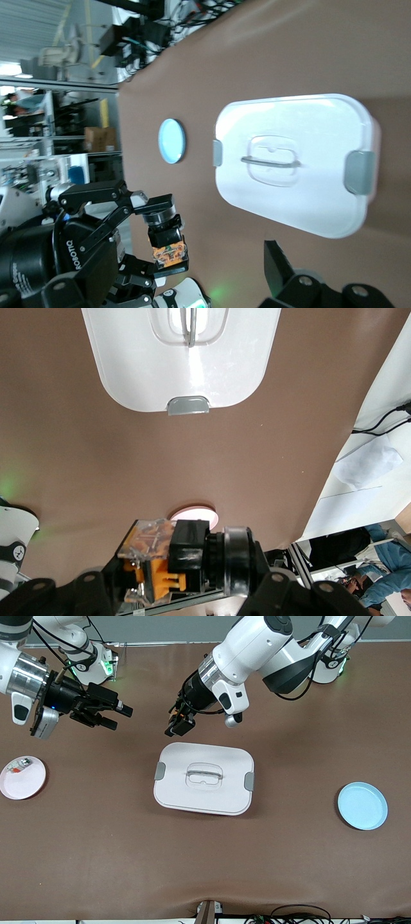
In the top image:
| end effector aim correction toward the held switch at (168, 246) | left 30mm, down 52mm |
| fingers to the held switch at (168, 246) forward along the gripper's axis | 100mm |
